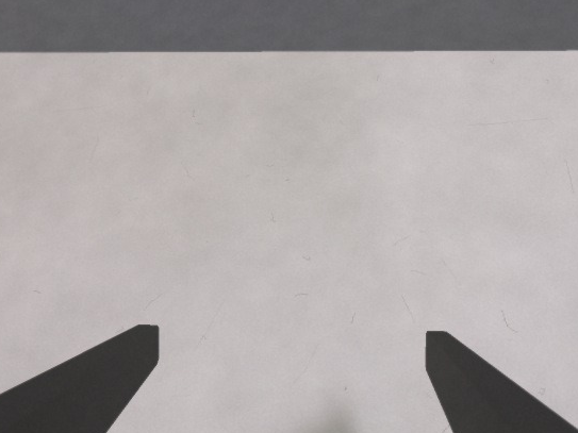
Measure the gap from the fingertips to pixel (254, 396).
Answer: It's 4.3 centimeters.
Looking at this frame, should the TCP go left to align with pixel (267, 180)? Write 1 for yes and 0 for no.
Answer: 1
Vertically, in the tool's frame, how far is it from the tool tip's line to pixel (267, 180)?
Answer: Shift 5.4 centimeters up to line up.
